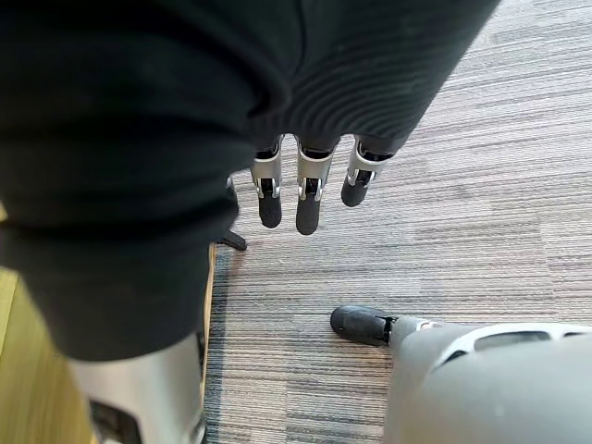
[request] camera distance: the point at 520,364 less than the point at 351,227?
[reply] yep
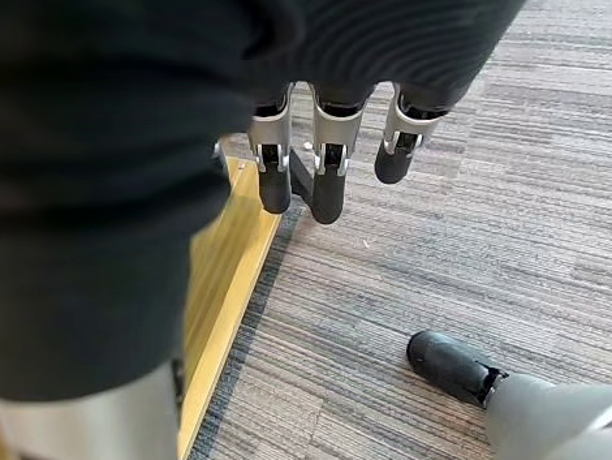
[request] camera distance: the point at 365,240 less than the point at 145,421?
[reply] nope
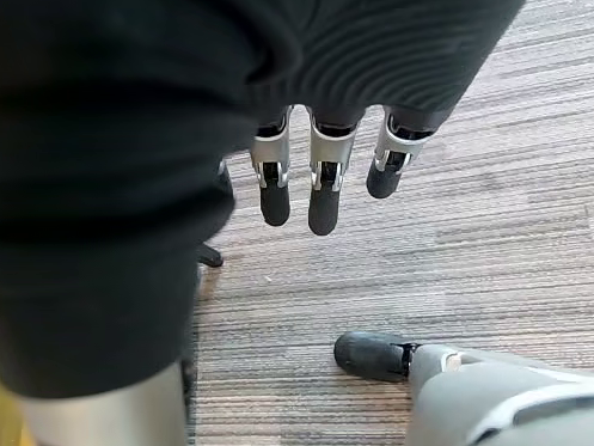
[request] camera distance: the point at 420,115 less than the point at 222,263?
[reply] yep
